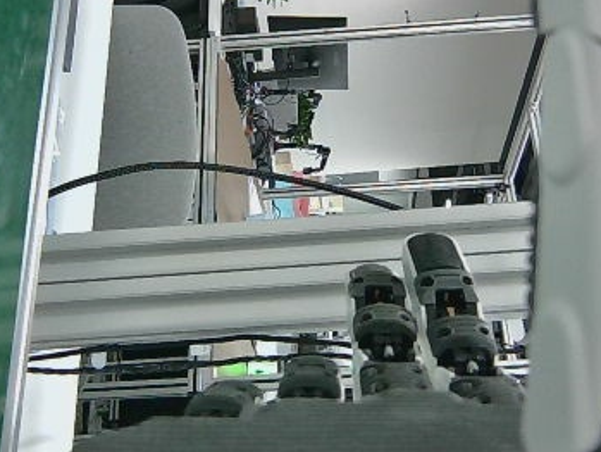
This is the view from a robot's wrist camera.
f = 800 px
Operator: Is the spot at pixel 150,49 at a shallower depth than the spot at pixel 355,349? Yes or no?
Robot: no
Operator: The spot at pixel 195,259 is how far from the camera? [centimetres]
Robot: 45.9
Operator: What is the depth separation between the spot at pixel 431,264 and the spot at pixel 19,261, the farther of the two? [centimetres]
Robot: 7.9
